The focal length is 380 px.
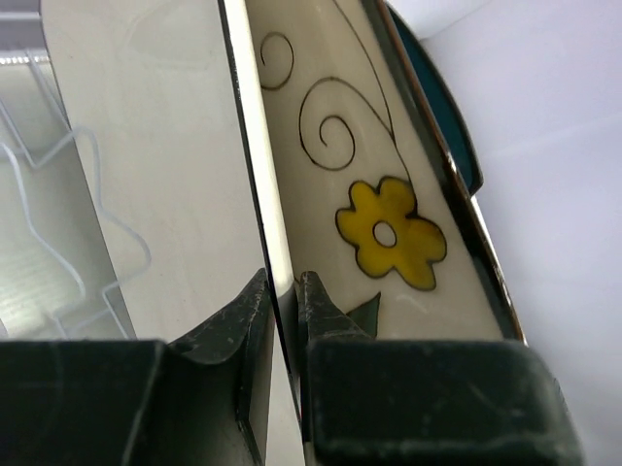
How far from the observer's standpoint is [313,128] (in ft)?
0.495

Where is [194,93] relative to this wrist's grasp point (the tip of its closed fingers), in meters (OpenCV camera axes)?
(-0.044, -0.081, 0.022)

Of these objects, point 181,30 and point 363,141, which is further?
point 181,30

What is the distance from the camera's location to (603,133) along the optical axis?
1.950 ft

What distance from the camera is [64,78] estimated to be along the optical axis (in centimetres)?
20.9

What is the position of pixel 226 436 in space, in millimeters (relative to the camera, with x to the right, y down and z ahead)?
(-12, 32, 60)

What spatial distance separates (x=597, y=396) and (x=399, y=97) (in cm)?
93.5

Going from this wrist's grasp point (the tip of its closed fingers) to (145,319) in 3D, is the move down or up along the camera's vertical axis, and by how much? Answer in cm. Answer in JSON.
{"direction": "down", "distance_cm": 3.8}

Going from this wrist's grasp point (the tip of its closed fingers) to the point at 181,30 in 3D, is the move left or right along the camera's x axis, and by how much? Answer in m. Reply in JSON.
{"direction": "left", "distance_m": 0.047}

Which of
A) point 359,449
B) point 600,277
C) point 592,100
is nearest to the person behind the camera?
point 359,449

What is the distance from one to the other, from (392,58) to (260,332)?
0.093 metres

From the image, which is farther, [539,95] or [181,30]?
[539,95]

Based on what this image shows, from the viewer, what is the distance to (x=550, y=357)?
2.592 feet

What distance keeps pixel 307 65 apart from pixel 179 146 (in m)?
0.082

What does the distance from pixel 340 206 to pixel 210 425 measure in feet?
0.393

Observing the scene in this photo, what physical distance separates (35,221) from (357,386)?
26.5cm

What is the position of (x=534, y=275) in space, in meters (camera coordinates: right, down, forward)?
(0.452, 0.076, 0.742)

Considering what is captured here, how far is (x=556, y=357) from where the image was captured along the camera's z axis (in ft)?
2.569

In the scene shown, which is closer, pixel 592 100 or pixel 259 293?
pixel 259 293

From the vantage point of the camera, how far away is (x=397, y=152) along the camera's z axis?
133mm

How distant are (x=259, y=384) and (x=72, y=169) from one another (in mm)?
241

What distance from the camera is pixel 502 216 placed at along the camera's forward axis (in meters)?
0.735

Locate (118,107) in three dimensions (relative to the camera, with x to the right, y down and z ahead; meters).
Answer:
(-0.097, -0.067, 0.197)

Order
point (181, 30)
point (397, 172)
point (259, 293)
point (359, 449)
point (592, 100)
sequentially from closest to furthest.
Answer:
point (359, 449), point (259, 293), point (397, 172), point (181, 30), point (592, 100)

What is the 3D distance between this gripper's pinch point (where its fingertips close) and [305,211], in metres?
0.036

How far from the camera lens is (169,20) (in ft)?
0.534

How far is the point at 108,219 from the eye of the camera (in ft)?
0.764
